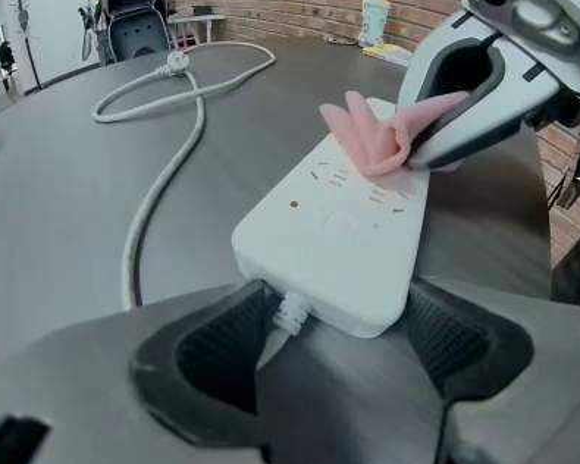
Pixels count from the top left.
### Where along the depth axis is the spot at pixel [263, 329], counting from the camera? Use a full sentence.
The spot at pixel [263, 329] is at a depth of 10.9cm.

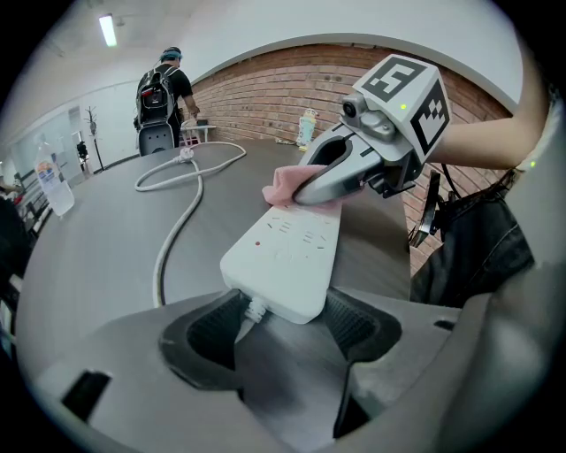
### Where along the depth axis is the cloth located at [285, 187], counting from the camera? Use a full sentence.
The cloth located at [285, 187] is at a depth of 14.3cm.

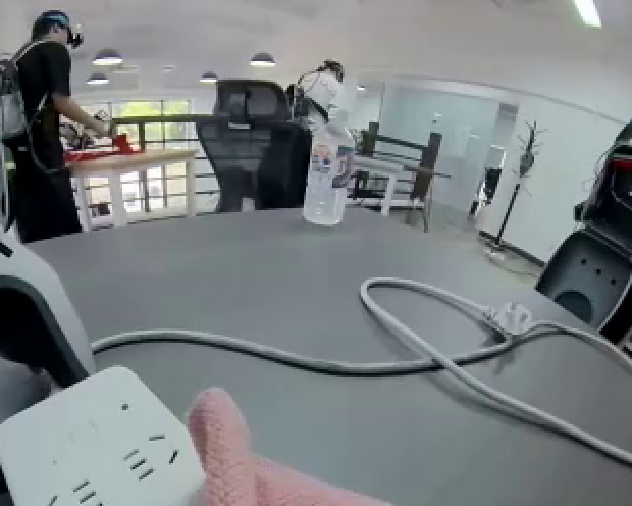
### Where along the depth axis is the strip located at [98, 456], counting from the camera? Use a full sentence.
The strip located at [98, 456] is at a depth of 8.8cm.

